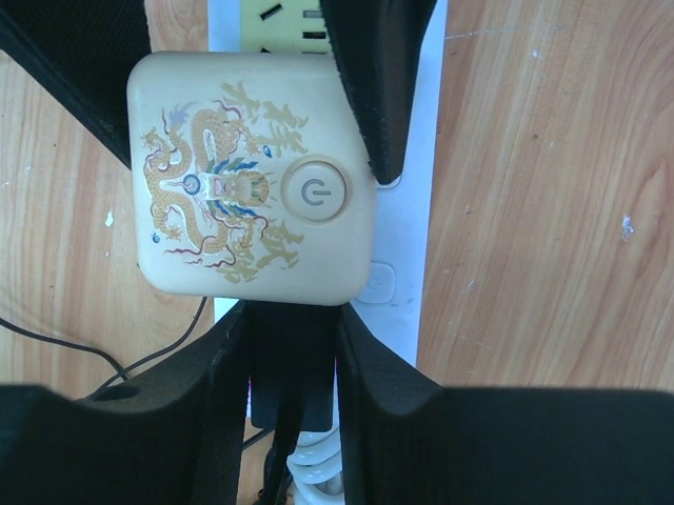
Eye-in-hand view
Input: What distance is point 636,422 from the camera at? Use millimetres.
Output: around 34 mm
Input: What's the distance to point 249,348 from the camera position? Use millimetres.
Output: around 120 mm
Input: How far from the camera would you say point 142,402 is? Use millimetres.
Output: around 66 mm
Input: What depth does the camera see point 255,289 at? Use millimetres.
Output: around 105 mm
Input: How far off is point 224,157 from whoever took this picture? Use millimetres.
Output: around 97 mm
